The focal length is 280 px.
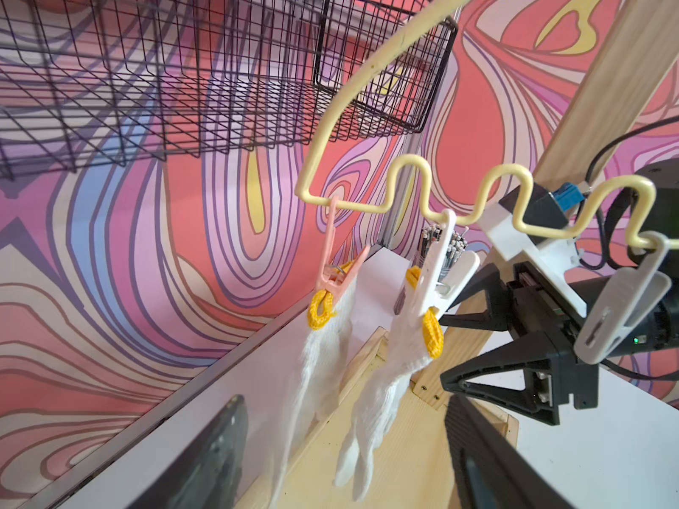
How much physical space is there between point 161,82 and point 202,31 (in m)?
0.059

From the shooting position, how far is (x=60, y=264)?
25.5 cm

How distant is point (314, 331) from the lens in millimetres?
190

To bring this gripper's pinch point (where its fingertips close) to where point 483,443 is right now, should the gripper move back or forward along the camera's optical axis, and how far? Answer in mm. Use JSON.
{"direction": "back", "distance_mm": 24}

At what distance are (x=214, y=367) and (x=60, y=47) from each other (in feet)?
1.299

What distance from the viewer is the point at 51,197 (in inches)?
9.11

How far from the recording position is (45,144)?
21.6cm

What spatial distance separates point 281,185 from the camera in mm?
431

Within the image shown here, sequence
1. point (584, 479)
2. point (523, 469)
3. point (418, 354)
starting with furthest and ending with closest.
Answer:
1. point (584, 479)
2. point (418, 354)
3. point (523, 469)

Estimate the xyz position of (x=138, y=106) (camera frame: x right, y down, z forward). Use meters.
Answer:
(-0.175, -0.121, 0.252)

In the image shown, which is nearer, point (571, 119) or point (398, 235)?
point (571, 119)

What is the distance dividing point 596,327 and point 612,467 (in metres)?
0.428

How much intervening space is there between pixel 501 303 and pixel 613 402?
48.7cm

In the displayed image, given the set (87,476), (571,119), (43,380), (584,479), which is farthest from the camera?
(584,479)

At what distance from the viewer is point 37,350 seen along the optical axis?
26.7 centimetres

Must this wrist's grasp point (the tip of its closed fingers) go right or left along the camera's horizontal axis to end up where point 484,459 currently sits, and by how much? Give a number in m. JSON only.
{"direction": "right", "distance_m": 0.033}

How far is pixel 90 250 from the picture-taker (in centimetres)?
26.8

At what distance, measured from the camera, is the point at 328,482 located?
34.6 centimetres

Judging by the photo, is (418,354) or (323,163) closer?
(418,354)

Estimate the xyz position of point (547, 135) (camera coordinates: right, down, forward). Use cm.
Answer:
(41.1, -22.0, 54.6)

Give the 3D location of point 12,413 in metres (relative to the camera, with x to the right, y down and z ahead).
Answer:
(-0.299, 0.136, 0.271)

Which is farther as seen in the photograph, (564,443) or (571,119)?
(564,443)

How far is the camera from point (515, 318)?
25.5 cm

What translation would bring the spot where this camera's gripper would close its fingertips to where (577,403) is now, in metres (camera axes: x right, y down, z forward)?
(0.178, 0.057, 0.116)

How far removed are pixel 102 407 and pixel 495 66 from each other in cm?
81.7

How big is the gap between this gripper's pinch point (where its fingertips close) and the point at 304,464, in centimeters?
32.7

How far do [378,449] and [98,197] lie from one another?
0.415 m
